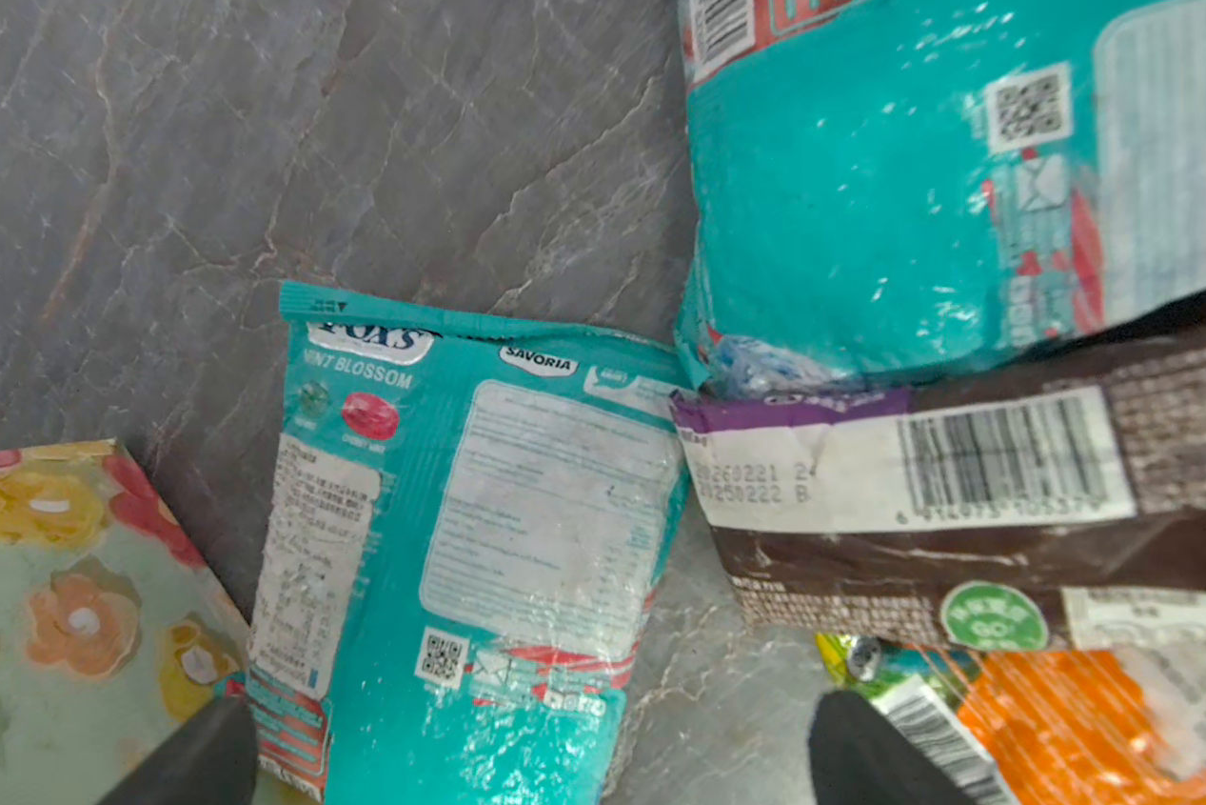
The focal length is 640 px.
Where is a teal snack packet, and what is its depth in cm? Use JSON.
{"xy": [480, 472], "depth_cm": 17.0}
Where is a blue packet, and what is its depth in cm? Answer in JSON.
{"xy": [1051, 39], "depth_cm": 11.1}
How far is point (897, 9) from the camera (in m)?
0.12
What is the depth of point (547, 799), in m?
0.16
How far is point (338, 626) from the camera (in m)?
0.17
